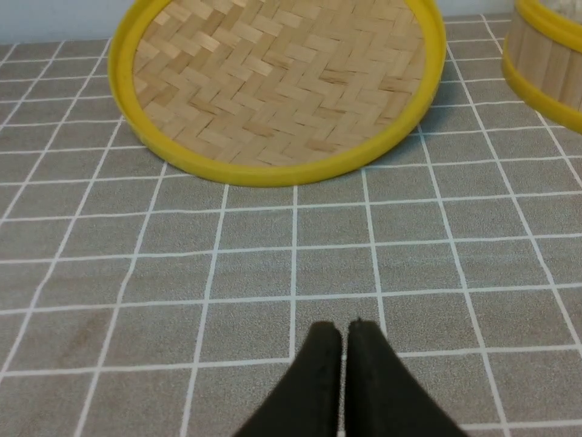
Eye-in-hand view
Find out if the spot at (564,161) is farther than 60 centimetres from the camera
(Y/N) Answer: N
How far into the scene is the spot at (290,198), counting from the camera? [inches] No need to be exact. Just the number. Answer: 14
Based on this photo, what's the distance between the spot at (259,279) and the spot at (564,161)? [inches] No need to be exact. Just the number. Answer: 9
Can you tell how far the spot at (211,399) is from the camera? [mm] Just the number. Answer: 258
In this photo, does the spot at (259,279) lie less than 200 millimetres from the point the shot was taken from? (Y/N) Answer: N
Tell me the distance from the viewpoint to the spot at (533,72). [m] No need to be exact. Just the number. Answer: 0.41
